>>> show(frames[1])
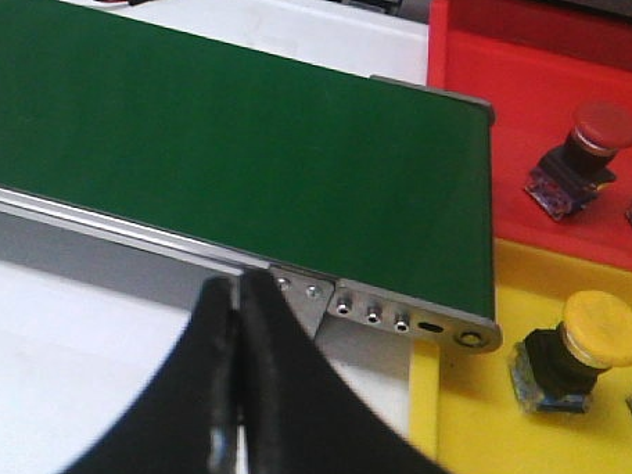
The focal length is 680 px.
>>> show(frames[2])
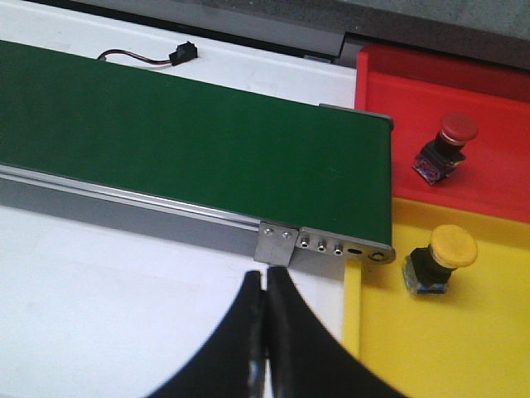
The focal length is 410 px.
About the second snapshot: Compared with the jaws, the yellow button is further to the right in the image.
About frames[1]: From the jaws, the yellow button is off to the right as seen in the photo.
